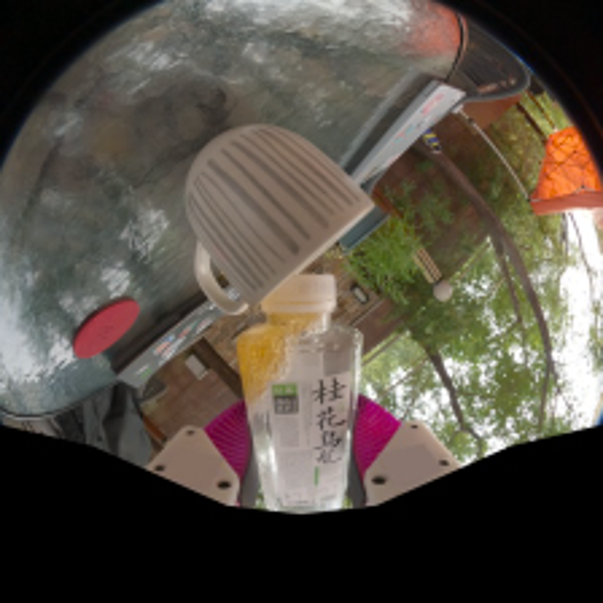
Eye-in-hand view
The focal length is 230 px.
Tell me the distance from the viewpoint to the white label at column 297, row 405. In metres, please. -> 0.096 m or so.
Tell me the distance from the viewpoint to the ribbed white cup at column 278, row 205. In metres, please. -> 0.096 m or so.
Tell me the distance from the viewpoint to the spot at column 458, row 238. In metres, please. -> 2.533 m or so.
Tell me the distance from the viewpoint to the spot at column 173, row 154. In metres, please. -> 0.100 m or so.
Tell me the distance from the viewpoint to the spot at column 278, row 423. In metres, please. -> 0.096 m or so.
